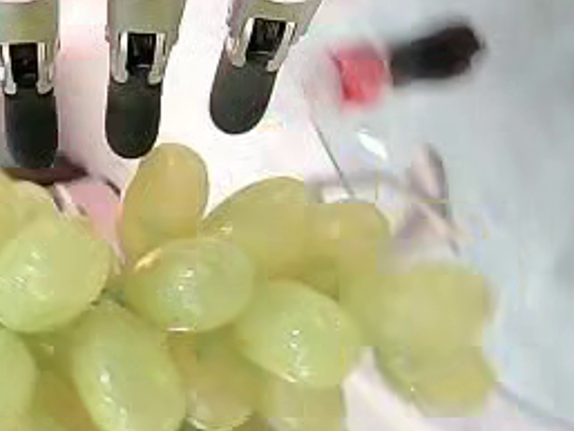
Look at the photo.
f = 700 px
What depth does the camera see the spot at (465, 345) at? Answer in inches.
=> 5.6 inches
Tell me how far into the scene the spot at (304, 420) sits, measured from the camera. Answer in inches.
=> 5.1 inches
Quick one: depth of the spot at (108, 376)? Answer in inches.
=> 4.2 inches
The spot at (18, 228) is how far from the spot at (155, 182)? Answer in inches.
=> 1.8 inches
